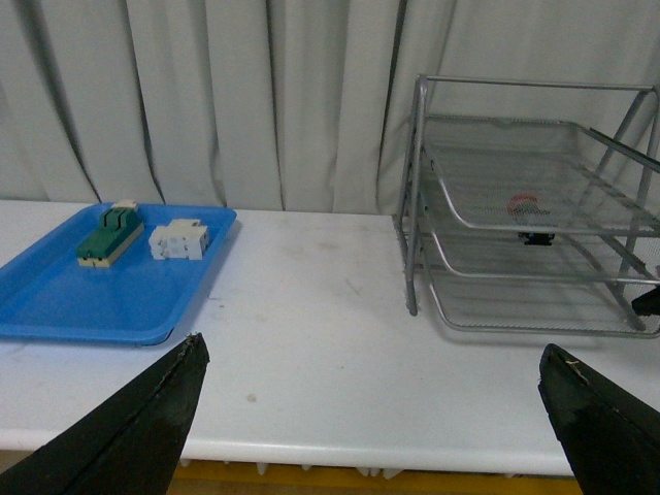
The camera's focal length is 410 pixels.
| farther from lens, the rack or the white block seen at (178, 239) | the white block |
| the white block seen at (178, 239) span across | 8.7 cm |
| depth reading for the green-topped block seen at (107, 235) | 62.0 cm |
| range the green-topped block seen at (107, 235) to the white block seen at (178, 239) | 11.7 cm |
